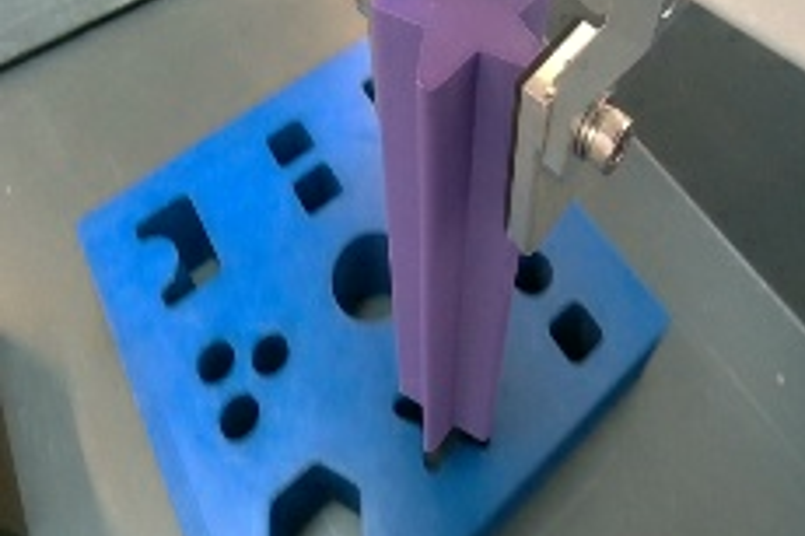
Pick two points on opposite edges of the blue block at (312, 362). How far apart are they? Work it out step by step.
Physical span ≈ 23.5 cm
Endpoints: (133, 189), (488, 532)
Span in pixels = √((488 - 133)² + (532 - 189)²) = 494 px
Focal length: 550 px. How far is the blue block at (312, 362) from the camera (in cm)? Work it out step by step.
Distance from the camera = focal length · physical span / span in pixels = 550 · 23.5 / 494 = 26.2 cm
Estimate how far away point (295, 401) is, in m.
0.253
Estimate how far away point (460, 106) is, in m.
0.124
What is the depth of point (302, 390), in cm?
25.5
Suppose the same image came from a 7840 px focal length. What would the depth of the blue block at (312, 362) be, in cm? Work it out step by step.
Distance from the camera = focal length · physical span / span in pixels = 7840 · 23.5 / 494 = 373.0 cm
